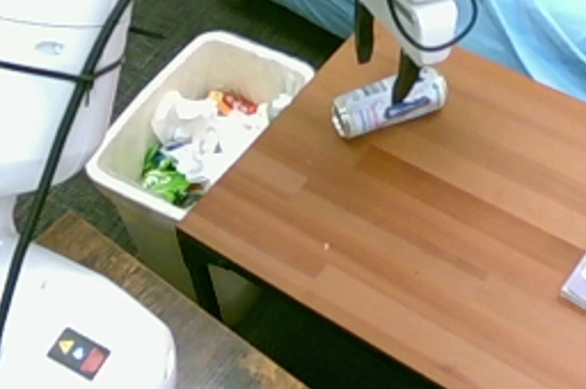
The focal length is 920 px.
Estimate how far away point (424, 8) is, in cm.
96.1
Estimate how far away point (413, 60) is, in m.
1.040
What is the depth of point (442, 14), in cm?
96.9
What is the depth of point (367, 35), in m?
1.127
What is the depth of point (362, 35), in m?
1.127
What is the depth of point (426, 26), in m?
0.965
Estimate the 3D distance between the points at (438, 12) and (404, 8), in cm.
5.2
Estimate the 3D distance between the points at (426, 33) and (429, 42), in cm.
1.2
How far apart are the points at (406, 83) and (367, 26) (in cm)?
9.6
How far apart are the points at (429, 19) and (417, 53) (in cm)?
4.7
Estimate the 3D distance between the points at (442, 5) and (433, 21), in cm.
2.0
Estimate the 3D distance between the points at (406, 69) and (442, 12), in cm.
10.5
